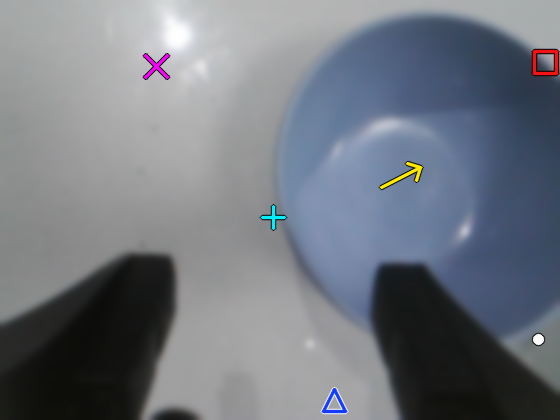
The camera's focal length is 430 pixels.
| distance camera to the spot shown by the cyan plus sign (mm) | 224 |
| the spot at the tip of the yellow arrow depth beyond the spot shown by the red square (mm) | 48 |
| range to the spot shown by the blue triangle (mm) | 213 |
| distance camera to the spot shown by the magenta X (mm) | 233 |
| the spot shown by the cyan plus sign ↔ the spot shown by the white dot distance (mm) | 150 |
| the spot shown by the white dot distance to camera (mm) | 223 |
